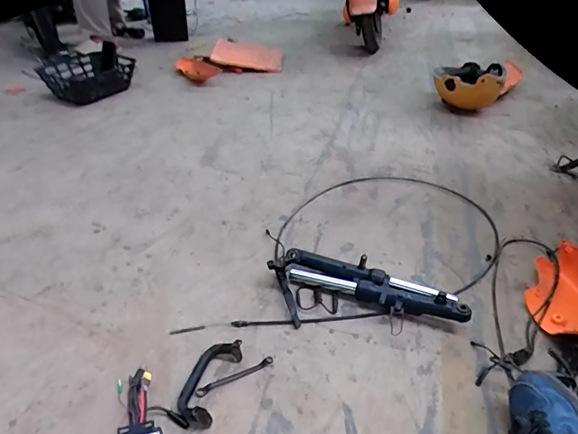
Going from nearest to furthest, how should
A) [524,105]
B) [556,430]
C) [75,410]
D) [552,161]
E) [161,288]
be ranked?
[556,430] → [75,410] → [161,288] → [552,161] → [524,105]

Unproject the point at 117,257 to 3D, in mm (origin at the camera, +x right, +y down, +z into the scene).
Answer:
(-381, 91, 962)

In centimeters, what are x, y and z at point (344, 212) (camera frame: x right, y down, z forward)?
(14.6, -1.1, 113.3)

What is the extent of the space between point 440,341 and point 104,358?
0.613 m

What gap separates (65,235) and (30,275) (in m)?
0.164

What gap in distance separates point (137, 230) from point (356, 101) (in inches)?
41.93

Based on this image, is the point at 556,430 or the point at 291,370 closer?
the point at 556,430

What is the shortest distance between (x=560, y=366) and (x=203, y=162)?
3.476 feet

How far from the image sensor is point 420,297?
0.827 metres

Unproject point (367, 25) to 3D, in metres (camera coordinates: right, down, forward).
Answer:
(0.403, -0.974, 2.210)

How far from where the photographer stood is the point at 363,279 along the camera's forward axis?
88.3cm

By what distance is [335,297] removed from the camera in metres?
0.879

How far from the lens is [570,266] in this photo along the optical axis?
35.62 inches

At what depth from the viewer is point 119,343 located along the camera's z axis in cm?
78.7

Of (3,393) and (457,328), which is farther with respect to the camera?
(457,328)

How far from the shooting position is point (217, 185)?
122.0 centimetres

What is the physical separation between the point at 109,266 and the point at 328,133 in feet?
2.821

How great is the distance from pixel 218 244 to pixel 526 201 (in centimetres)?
84.3

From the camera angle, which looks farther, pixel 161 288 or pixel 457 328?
pixel 161 288

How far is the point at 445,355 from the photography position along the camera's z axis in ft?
2.555

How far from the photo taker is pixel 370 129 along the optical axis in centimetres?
157.8

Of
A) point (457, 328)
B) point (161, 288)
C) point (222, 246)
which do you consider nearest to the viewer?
point (457, 328)

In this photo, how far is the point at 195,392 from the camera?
2.302 ft
